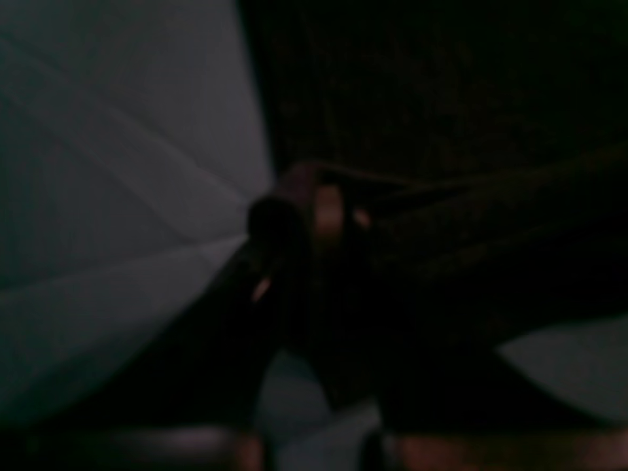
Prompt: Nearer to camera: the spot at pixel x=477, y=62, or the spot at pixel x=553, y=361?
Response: the spot at pixel x=553, y=361

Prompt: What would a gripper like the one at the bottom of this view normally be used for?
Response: Grasping and moving objects

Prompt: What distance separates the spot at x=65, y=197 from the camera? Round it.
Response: 0.16 m

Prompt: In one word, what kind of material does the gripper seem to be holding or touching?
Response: Fabric

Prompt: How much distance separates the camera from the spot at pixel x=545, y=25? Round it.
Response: 0.19 m

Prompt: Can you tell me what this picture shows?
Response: It is a very dark, blurry close-up of dark, folded fabric lying on a paler, creased surface, with parts of a gripper in the foreground.

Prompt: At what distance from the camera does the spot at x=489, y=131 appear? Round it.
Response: 0.18 m

